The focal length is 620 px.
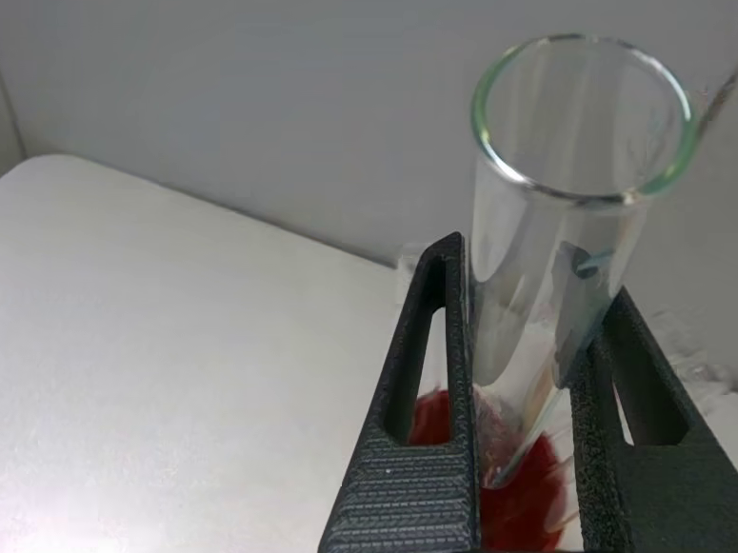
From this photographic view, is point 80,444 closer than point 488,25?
No

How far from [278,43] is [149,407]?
211 millimetres

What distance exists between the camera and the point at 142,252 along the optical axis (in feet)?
1.380

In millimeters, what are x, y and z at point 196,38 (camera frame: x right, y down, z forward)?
(-95, -134, 363)

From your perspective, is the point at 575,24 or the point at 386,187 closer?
the point at 575,24

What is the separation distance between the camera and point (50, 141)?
463mm

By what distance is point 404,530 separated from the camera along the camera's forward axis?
0.071 meters

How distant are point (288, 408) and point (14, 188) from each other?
0.243 meters

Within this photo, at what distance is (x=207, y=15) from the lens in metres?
0.350

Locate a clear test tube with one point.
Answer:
(558, 224)

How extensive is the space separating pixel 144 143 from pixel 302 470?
24.5cm

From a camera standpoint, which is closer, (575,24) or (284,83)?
(575,24)

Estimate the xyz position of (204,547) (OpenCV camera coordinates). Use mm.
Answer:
(-77, 130, 307)

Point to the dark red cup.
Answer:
(521, 509)

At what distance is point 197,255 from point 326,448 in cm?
16.1

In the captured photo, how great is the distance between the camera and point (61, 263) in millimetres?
407

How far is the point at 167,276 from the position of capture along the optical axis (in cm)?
41.1

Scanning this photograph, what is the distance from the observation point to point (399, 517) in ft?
0.239

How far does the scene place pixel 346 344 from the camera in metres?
0.395
